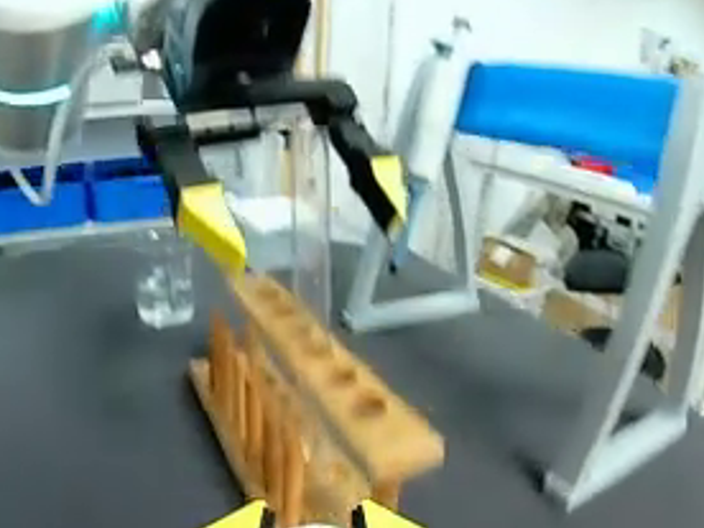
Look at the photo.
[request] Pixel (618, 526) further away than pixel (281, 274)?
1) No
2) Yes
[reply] 1) No
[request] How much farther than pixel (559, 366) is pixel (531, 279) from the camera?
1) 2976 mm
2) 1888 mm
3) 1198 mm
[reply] 2) 1888 mm
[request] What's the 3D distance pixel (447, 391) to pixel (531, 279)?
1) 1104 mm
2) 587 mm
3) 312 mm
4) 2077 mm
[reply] 4) 2077 mm
